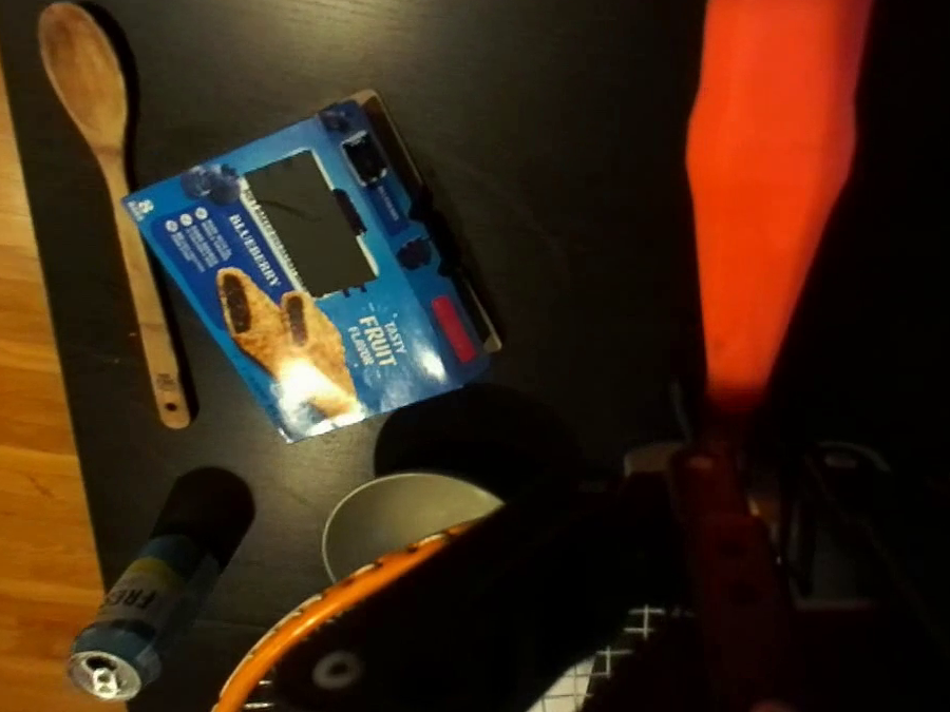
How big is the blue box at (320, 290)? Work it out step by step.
Real span ≈ 19.6 cm
Endpoints: (249, 143), (379, 412)
Apparent span = sqrt((379 - 249)^2 + (412 - 143)^2) = 299 px
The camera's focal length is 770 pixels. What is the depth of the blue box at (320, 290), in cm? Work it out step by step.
Depth = focal length * real span / apparent span = 770 * 19.6 / 299 = 50.5 cm
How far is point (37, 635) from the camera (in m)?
1.87
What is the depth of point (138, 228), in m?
0.52
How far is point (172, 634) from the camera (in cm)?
60.5
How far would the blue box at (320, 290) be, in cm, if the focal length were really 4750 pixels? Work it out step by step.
Depth = focal length * real span / apparent span = 4750 * 19.6 / 299 = 311.4 cm
